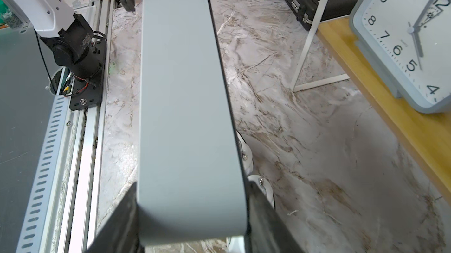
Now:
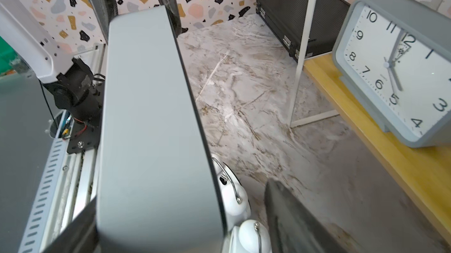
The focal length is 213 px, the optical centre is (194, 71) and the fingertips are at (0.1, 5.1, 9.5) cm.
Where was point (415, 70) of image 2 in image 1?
[443, 36]
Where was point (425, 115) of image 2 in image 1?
[443, 82]
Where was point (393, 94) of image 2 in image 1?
[412, 60]
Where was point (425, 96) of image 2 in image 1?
[448, 63]
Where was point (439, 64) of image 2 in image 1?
out of view
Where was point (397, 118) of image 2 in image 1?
[412, 84]
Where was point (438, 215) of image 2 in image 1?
[441, 176]
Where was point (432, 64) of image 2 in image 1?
out of view
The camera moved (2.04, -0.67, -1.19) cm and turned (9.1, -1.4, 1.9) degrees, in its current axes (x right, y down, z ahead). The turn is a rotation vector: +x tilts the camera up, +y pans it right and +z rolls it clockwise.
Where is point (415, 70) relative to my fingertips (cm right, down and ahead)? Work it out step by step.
Match in image 1: (443, 36)
Lens distortion: small
Corrected for the turn = (443, 36) rotated by (-9.1, 1.4, -1.9) degrees = (451, 61)
Shift in x = 451 - 415 = 36 px
Pixels from centre = 451 - 194 = 257 px
Depth = (focal length × move right - pixels from centre × move ahead) / shift = (213 × 2.04 - 257 × (-1.19)) / 36 = (434.52 - (-305.83)) / 36 = 740.35 / 36 = 20.6 cm
Right of the camera = (x - centre x) × depth / focal length = (415 - 194) × 20.6 / 213 = 21.4 cm
Down from the camera = (y - centre y) × depth / focal length = (70 - 71) × 20.6 / 213 = -0.1 cm
Offset = (right, down, depth) - fingertips = (21.4, -0.1, 20.6) - (0.1, 5.1, 9.5) = (21.3, -5.2, 11.1) cm
Between the fingers? no
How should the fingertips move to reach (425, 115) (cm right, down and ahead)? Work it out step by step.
Match in image 1: (443, 82)
Lens distortion: small
Corrected for the turn = (443, 82) rotated by (-9.1, 1.4, -1.9) degrees = (461, 108)
Shift in x = 461 - 425 = 36 px
Pixels from centre = 461 - 194 = 267 px
Depth = (focal length × move right - pixels from centre × move ahead) / shift = (213 × 2.04 - 267 × (-1.19)) / 36 = (434.52 - (-317.73)) / 36 = 752.25 / 36 = 20.9 cm
Right of the camera ≈ 22.7 cm
Down from the camera ≈ 4.1 cm
Offset = (right, down, depth) - fingertips = (22.7, 4.1, 20.9) - (0.1, 5.1, 9.5) = (22.6, -1.0, 11.4) cm
Between the fingers? no
